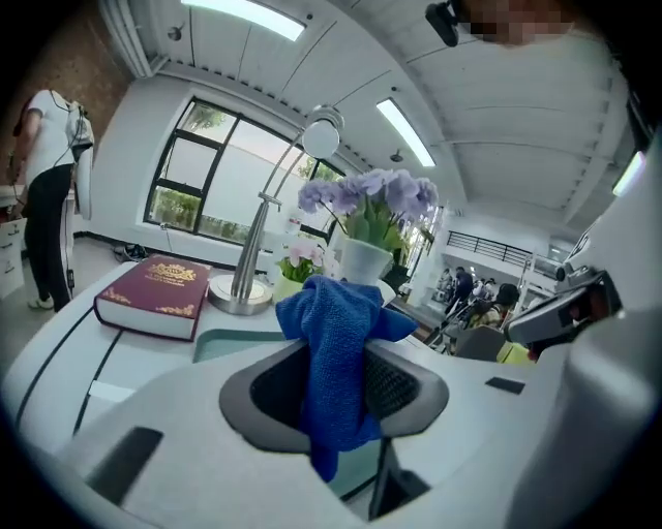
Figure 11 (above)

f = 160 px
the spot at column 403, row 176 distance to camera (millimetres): 136
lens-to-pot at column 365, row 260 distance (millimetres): 158
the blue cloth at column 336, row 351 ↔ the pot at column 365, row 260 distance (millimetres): 99
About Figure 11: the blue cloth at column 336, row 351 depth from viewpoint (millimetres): 81
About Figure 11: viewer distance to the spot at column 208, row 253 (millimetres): 2160
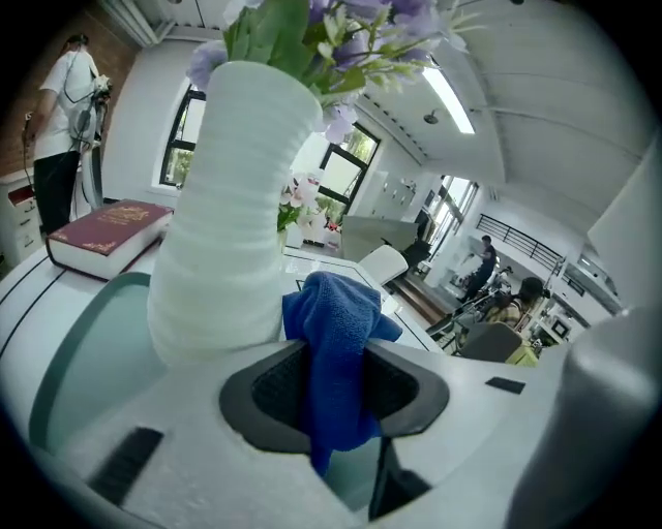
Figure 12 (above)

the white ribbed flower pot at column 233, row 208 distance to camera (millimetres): 61
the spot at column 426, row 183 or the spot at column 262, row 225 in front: spot at column 262, row 225
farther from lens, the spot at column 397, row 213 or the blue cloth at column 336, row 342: spot at column 397, row 213
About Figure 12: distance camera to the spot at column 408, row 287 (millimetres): 2713
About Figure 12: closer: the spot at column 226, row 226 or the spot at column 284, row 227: spot at column 226, row 226
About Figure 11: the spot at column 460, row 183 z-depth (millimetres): 2165
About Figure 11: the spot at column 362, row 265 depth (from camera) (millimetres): 160
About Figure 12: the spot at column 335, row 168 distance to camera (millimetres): 2738
